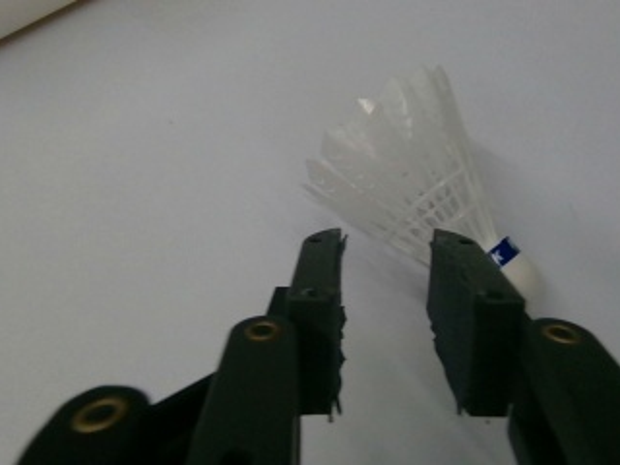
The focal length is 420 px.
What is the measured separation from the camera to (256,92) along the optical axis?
8.44 inches

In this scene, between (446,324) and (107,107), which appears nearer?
(446,324)

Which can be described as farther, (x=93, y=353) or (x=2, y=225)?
(x=2, y=225)

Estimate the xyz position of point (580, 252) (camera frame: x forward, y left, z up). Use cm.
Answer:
(14.0, -9.5, -0.7)

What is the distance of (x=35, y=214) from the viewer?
0.203m

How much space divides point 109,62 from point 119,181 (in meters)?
0.091

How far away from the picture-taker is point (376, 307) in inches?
5.80

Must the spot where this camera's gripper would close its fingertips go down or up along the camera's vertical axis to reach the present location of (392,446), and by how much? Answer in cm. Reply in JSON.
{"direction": "down", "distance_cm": 5.9}

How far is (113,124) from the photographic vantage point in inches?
8.76

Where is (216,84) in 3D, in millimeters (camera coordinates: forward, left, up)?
(223, 48, 77)

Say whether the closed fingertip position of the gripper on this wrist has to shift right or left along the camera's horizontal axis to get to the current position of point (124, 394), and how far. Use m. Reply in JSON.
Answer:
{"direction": "left", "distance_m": 0.045}

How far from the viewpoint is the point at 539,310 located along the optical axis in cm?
13.5

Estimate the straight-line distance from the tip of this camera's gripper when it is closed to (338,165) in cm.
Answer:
4.7

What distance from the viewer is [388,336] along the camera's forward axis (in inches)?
5.58

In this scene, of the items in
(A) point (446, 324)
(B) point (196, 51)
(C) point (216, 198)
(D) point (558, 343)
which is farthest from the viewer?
(B) point (196, 51)

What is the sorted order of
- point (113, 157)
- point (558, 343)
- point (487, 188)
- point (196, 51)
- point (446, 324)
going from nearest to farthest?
point (558, 343)
point (446, 324)
point (487, 188)
point (113, 157)
point (196, 51)

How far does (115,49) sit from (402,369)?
240mm

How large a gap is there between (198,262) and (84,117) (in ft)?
0.388

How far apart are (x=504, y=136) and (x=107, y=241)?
17.4cm

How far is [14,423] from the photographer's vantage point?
6.16 inches

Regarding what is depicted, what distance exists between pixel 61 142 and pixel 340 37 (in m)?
0.153

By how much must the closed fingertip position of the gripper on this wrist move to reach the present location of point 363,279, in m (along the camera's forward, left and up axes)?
(0.042, -0.002, -0.011)

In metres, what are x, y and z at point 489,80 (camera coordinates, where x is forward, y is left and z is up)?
(0.189, -0.083, 0.071)

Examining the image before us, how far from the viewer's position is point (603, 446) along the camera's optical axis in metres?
0.046

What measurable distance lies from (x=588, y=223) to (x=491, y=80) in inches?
3.25

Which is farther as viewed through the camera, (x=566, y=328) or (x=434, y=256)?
(x=434, y=256)

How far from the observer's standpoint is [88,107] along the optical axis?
0.765 ft
